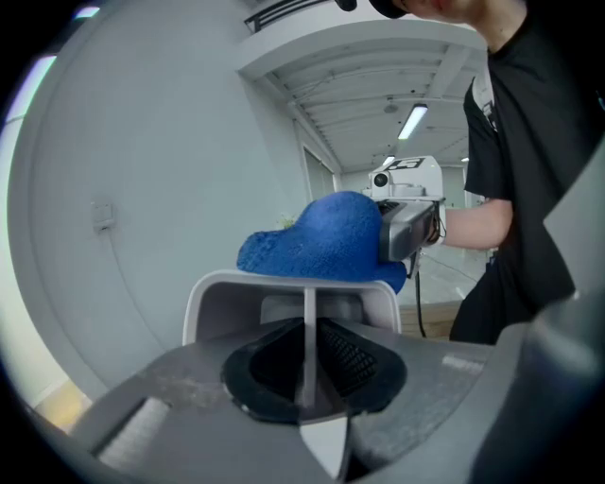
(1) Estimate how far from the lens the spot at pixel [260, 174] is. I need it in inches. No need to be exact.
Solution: Approx. 37 inches
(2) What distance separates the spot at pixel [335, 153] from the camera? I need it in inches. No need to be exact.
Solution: Approx. 124 inches
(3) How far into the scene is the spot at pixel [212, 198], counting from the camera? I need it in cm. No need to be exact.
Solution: Approx. 62 centimetres
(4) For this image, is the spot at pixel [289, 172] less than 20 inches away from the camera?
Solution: No
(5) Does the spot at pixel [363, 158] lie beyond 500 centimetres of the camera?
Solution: No
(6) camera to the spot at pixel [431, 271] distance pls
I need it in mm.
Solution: Approx. 1844 millimetres
